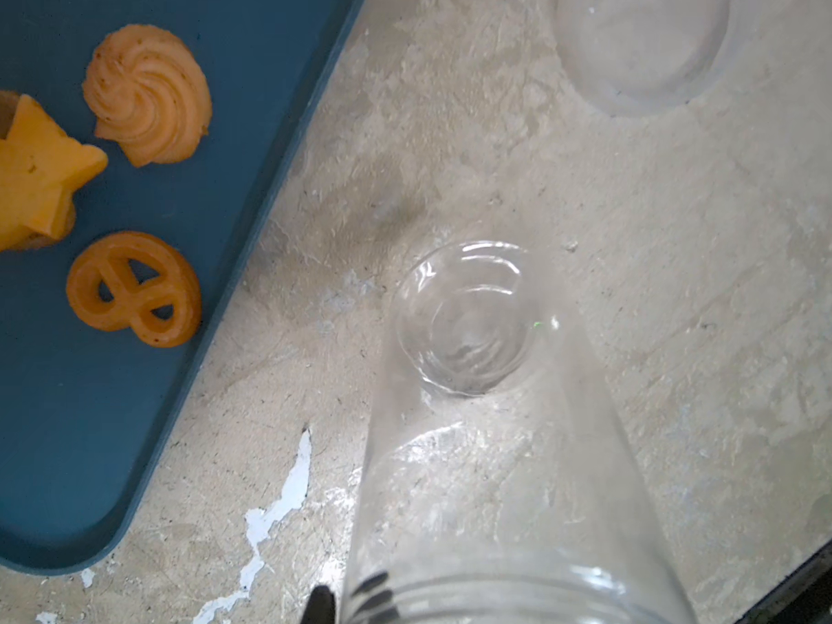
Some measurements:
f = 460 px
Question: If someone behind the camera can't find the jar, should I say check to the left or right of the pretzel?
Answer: right

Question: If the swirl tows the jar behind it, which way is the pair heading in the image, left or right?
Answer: left

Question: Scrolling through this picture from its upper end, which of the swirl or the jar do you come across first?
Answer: the swirl

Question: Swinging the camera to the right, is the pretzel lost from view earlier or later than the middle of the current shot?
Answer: earlier

